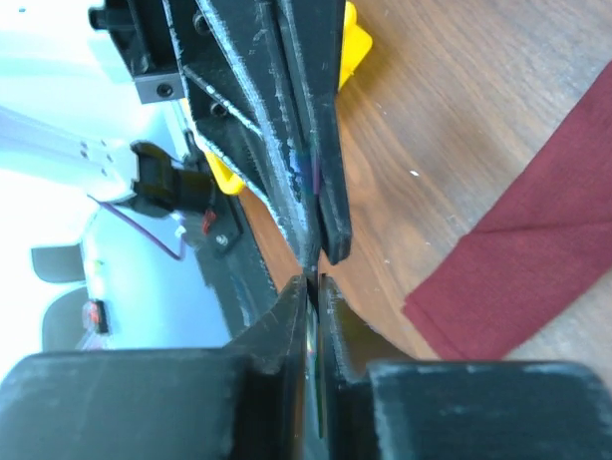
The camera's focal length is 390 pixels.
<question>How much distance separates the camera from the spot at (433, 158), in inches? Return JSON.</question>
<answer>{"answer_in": 13.9}</answer>
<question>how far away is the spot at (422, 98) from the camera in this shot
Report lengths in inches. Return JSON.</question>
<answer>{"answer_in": 14.4}</answer>
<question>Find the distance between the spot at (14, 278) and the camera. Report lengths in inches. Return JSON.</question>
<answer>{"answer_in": 46.5}</answer>
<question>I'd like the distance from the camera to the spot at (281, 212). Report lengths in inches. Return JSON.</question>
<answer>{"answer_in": 4.3}</answer>
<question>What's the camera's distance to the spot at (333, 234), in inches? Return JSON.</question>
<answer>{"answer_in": 4.0}</answer>
